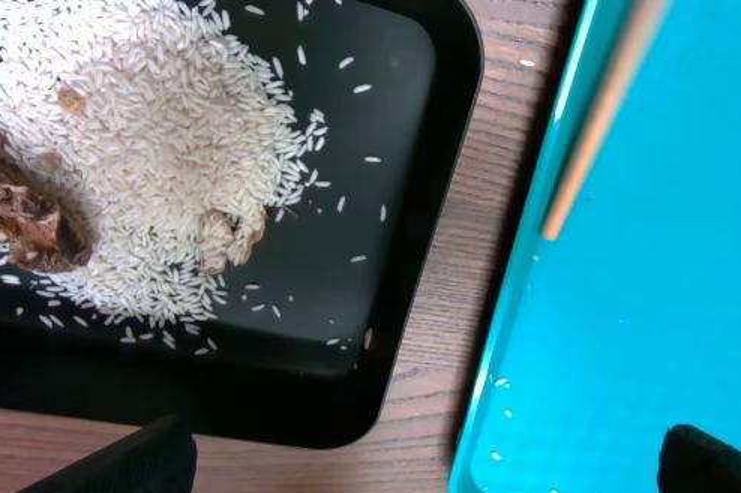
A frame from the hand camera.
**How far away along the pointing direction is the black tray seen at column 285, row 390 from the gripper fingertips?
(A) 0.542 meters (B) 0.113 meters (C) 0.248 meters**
(B)

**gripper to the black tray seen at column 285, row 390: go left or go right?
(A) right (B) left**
(B)

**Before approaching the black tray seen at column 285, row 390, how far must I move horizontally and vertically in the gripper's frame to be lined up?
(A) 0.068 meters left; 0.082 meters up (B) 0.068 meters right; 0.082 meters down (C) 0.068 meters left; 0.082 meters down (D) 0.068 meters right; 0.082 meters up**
(C)

